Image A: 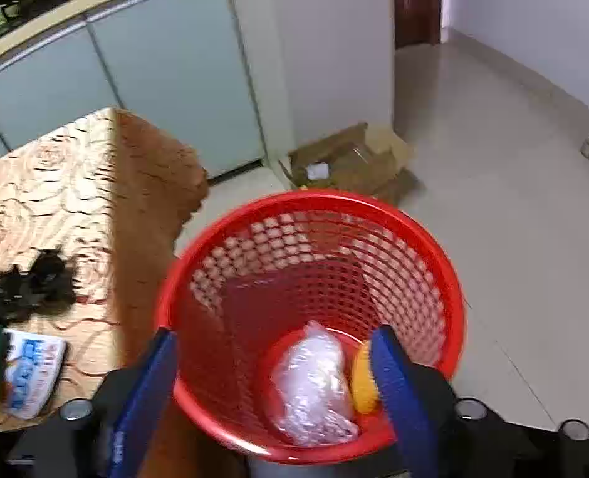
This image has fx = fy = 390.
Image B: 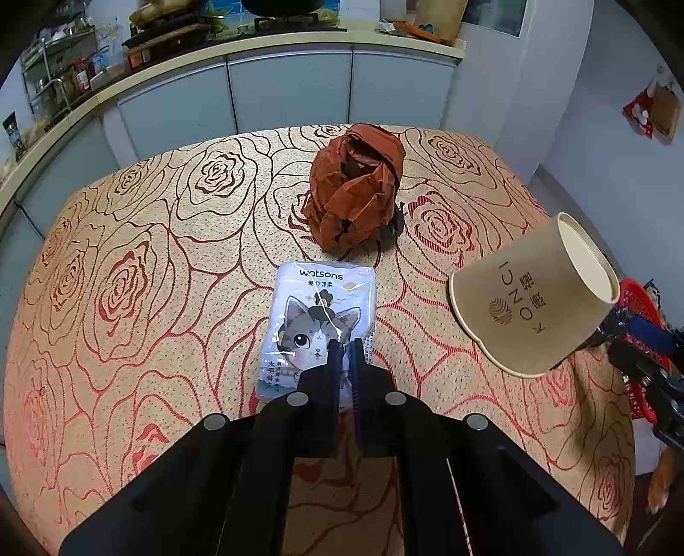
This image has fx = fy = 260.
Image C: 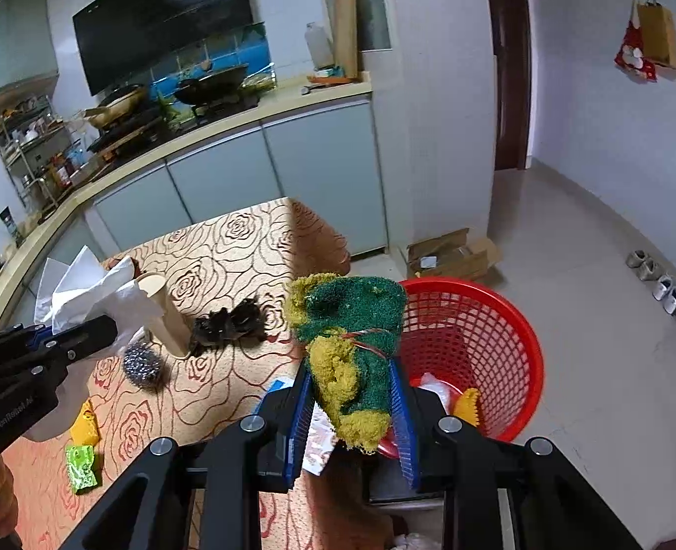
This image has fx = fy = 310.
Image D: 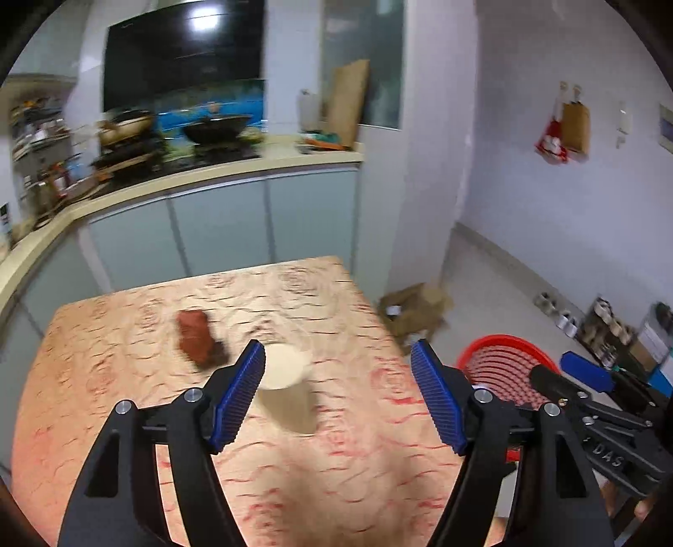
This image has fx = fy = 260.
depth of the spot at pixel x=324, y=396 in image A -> approx. 12.4 inches
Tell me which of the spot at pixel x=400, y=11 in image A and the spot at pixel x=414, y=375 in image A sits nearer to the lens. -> the spot at pixel x=414, y=375 in image A
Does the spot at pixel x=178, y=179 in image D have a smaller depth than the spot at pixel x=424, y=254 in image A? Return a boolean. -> false
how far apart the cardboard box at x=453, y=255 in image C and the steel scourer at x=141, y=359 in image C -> approx. 37.5 inches
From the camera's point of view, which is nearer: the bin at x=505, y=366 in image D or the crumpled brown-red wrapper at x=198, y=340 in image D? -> the crumpled brown-red wrapper
